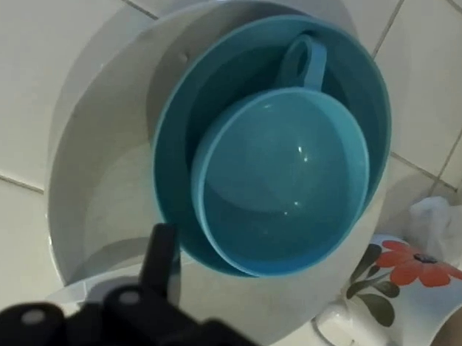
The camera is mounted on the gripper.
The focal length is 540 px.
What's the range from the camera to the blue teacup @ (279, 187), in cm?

I'd say 32.1 centimeters.

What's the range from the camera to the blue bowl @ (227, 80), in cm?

I'd say 28.5 centimeters.

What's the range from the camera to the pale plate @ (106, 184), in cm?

I'd say 29.4 centimeters.

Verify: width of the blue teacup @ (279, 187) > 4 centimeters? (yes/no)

Yes

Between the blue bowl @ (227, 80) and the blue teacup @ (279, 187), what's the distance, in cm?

That's roughly 7.5 centimeters.

